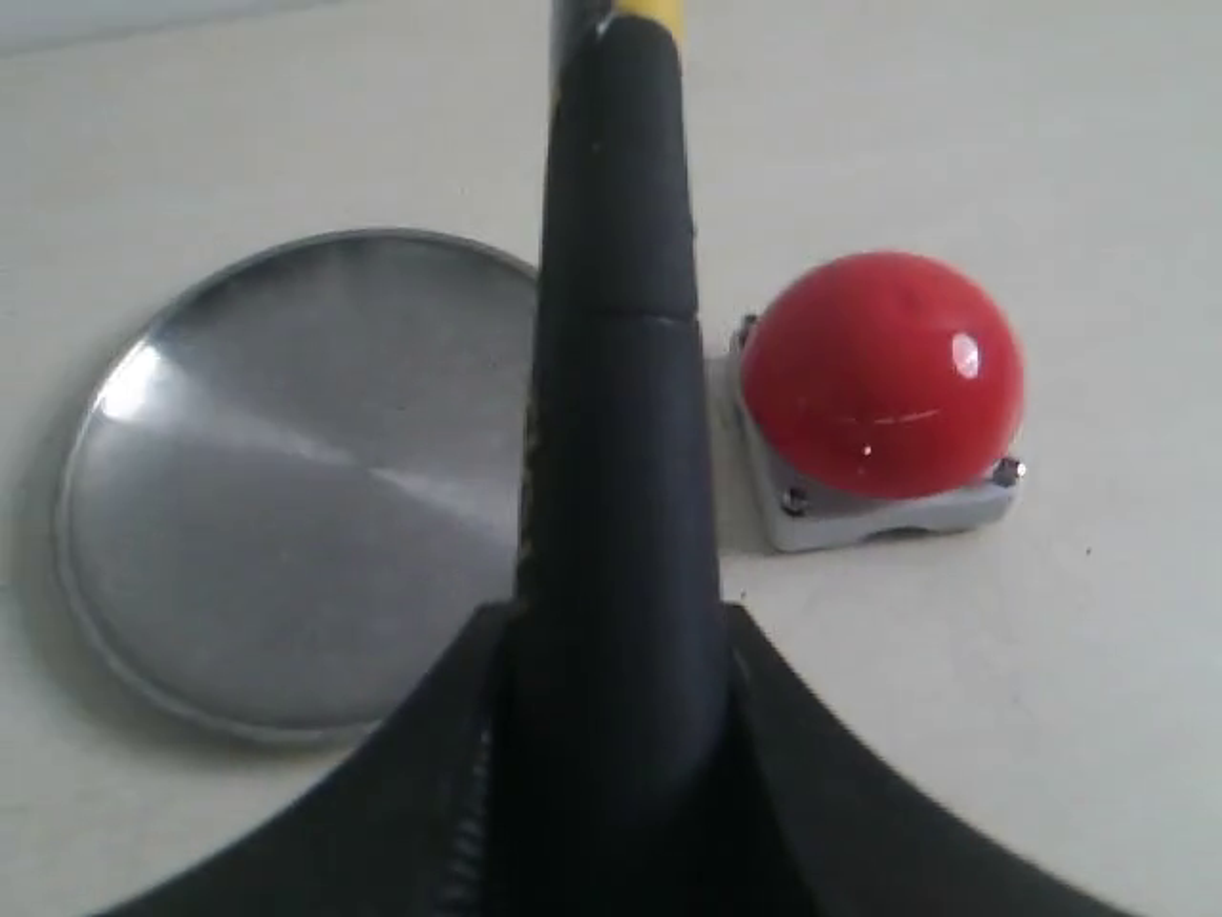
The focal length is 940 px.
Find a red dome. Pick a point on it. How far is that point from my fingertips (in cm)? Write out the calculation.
Where the fingertips would meet: at (621, 666), depth ≈ 12.0 cm
Red dome: at (884, 363), depth ≈ 28.8 cm
Forward = object depth - fingertip depth = 28.8 - 12.0 = 16.8 cm
Right of the fingertips ≈ 8.3 cm
Down from the fingertips ≈ -4.8 cm
Distance = √(forward² + right² + down²) = √(16.8² + 8.3² + (-4.8)²) = 19.3 cm
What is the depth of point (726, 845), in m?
0.087
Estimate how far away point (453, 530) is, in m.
0.335
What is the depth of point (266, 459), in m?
0.352
